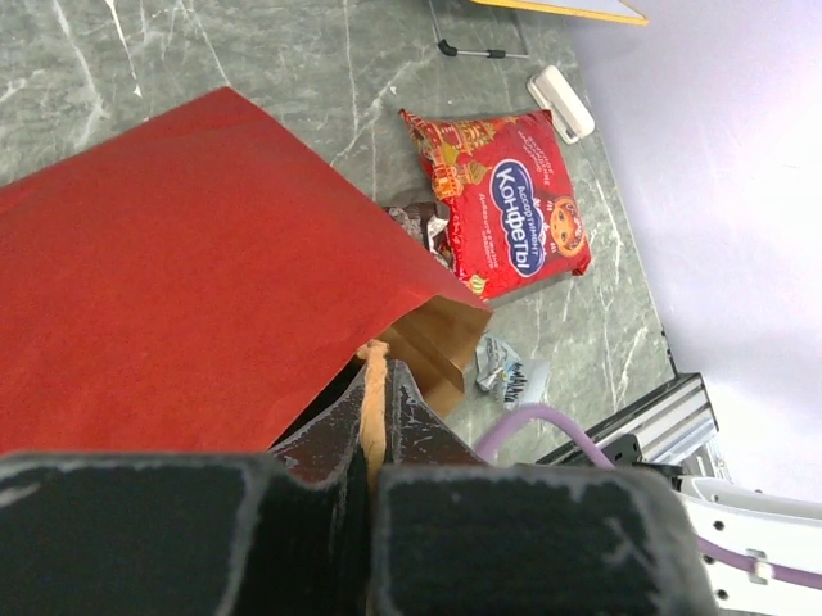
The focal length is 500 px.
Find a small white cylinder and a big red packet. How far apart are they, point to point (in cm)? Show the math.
Small white cylinder: at (561, 103), depth ≈ 65.4 cm
Big red packet: at (514, 218), depth ≈ 53.5 cm
Difference in the image plane ≈ 19.5 cm
Depth difference = 65.4 - 53.5 = 11.9 cm
Distance = √(difference in the image plane² + depth difference²) = √(19.5² + 11.9²) = 22.8 cm
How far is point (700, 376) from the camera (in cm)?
76.4
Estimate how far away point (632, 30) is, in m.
0.707
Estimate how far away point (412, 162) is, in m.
0.554
